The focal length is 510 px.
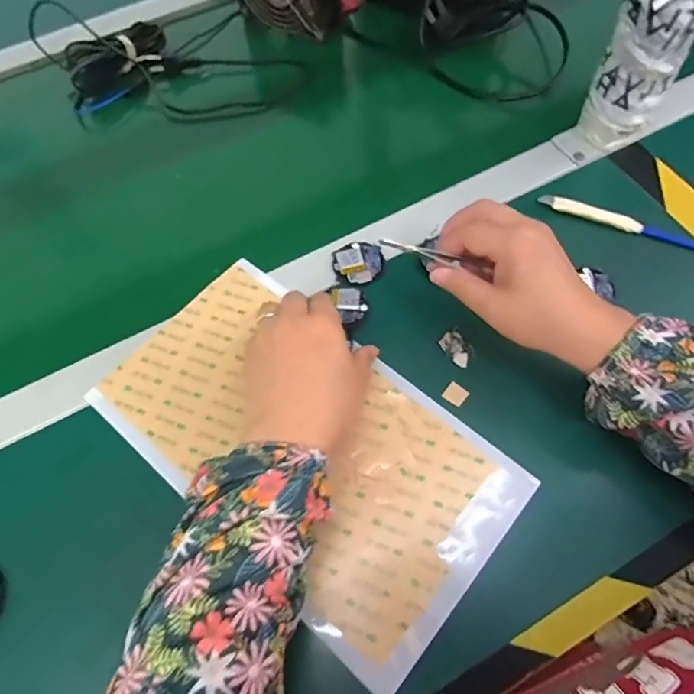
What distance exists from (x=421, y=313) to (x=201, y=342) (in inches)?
7.15

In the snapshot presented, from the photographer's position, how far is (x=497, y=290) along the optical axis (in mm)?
330

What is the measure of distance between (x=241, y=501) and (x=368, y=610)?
0.130 metres

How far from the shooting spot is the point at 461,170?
2.844ft

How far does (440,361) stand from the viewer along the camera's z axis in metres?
0.407

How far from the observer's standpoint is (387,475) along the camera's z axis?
36.6 centimetres

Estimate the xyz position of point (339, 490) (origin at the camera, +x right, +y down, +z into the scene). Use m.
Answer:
(-0.005, 0.101, 0.362)

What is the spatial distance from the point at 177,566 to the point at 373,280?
10.35 inches

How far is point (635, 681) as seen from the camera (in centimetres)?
25.2

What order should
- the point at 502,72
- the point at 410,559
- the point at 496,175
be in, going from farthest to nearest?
the point at 502,72 → the point at 496,175 → the point at 410,559

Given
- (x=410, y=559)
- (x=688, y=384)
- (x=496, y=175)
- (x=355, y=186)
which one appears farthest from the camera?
(x=355, y=186)

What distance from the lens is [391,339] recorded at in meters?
0.416

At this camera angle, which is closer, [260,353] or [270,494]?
[270,494]

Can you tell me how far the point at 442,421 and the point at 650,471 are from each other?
147 mm

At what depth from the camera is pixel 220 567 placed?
0.258 m

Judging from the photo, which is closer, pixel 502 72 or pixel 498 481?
pixel 498 481

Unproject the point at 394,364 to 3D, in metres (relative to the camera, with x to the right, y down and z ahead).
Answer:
(0.037, 0.014, 0.407)

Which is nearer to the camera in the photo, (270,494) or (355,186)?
(270,494)

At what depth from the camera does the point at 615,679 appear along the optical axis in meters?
0.258

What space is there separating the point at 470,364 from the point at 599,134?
27.3 cm

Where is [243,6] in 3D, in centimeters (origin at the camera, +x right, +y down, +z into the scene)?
(-12.3, -40.4, 61.2)

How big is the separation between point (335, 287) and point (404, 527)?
196 mm

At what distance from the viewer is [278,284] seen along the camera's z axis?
44.2 cm
